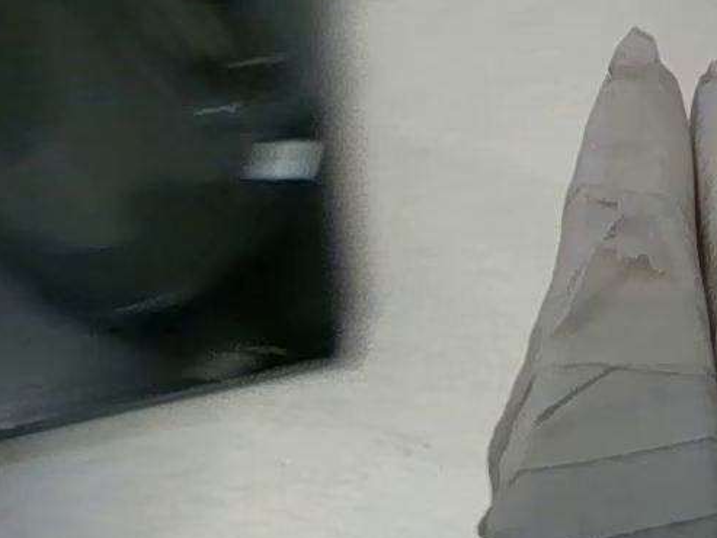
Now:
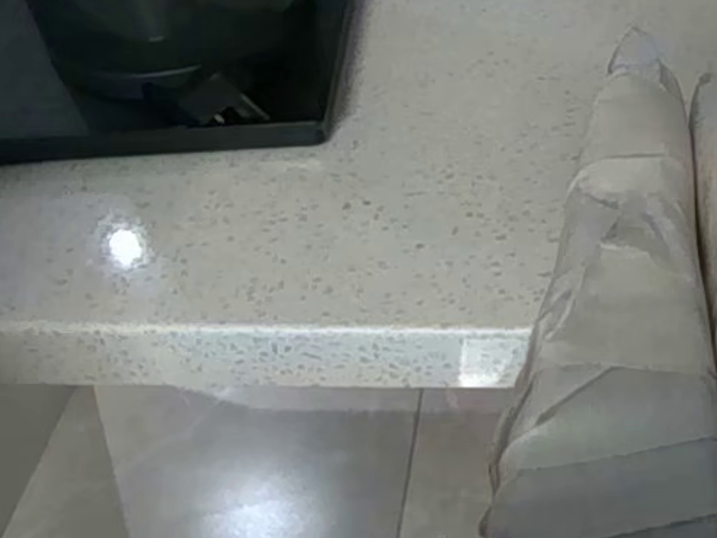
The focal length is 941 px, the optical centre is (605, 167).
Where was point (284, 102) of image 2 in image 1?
[291, 304]
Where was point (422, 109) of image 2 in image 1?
[445, 293]
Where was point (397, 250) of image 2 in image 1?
[460, 502]
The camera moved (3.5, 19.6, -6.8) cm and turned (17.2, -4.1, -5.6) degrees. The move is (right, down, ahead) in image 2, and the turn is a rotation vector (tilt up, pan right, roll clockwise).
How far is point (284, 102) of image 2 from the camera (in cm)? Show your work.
Match in image 1: (291, 304)
Lens distortion: small
Without the rotation = (291, 304) rotated by (-17.2, 4.1, 5.6) degrees = (313, 576)
Shift in y = 576 − 102 = 474 px
Pixels from centre = 576 − 167 = 409 px
Depth = (focal length × move down − pixels from centre × move ahead) / shift = (941 × 19.6 − 409 × (-6.8)) / 474 = (18443.6 − (-2781.2)) / 474 = 21224.8 / 474 = 44.8 cm
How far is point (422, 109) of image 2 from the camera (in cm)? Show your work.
Match in image 1: (445, 293)
Lens distortion: small
Without the rotation = (445, 293) rotated by (-17.2, 4.1, 5.6) degrees = (476, 584)
Shift in y = 584 − 109 = 475 px
Pixels from centre = 584 − 167 = 417 px
Depth = (focal length × move down − pixels from centre × move ahead) / shift = (941 × 19.6 − 417 × (-6.8)) / 475 = (18443.6 − (-2835.6)) / 475 = 21279.2 / 475 = 44.8 cm
